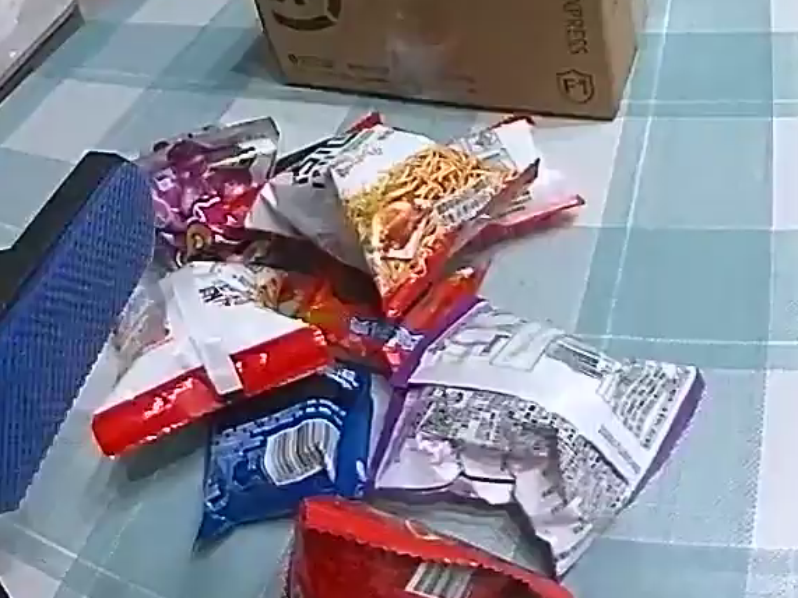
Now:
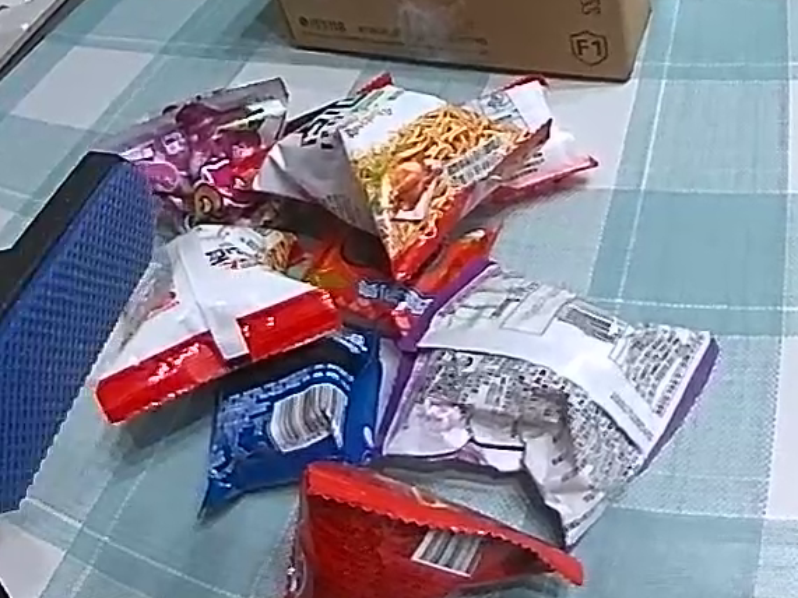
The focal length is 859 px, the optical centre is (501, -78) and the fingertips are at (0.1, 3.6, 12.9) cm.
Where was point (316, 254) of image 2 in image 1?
[307, 291]
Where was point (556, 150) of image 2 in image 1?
[544, 188]
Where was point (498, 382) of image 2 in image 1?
[488, 417]
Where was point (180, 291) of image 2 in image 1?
[174, 326]
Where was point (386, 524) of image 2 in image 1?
[380, 555]
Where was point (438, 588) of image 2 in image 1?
out of view
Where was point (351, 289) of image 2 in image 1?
[342, 326]
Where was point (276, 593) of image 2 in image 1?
out of view
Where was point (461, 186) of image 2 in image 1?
[451, 224]
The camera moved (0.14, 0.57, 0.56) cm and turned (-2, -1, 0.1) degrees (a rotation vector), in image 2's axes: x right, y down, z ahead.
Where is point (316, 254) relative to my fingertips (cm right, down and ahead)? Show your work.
In image 1: (307, 291)
Lens distortion: too large to triangulate
Depth by eye: about 33.7 cm
Right of the camera: about -7.8 cm
Down from the camera: about 14.0 cm
From the fingertips = (right, down, depth) - fingertips = (-7.8, 14.0, 33.7) - (0.1, 3.6, 12.9) = (-7.9, 10.4, 20.8) cm
Is that point where the fingertips would close? no
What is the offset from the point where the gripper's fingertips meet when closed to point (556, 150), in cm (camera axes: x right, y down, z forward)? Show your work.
In image 1: (544, 188)
Lens distortion: small
Corrected for the turn = (544, 188) rotated by (2, 1, -0.1) degrees = (559, 156)
Disparity in y = 156 - 150 = 6 px, too small to triangulate
Depth by eye: about 38.8 cm
Right of the camera: about 2.6 cm
Down from the camera: about 10.6 cm
From the fingertips = (right, down, depth) - fingertips = (2.6, 10.6, 38.8) - (0.1, 3.6, 12.9) = (2.5, 7.0, 25.9) cm
Is that point where the fingertips would close? no
